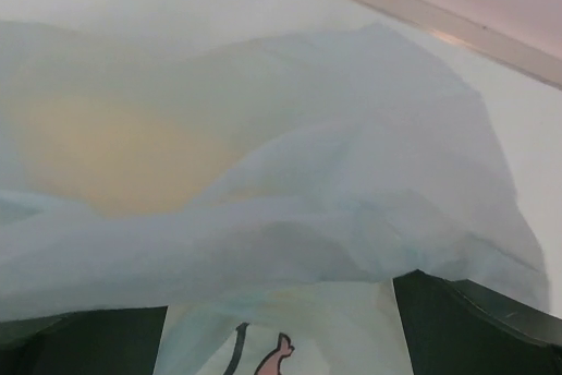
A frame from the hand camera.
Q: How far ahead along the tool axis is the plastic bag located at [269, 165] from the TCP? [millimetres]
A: 112
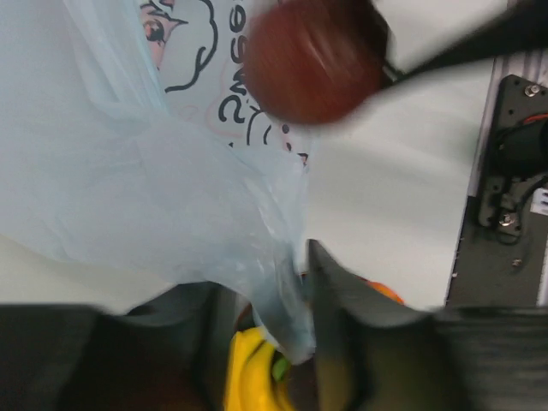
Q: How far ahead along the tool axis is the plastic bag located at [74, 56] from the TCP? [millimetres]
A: 248
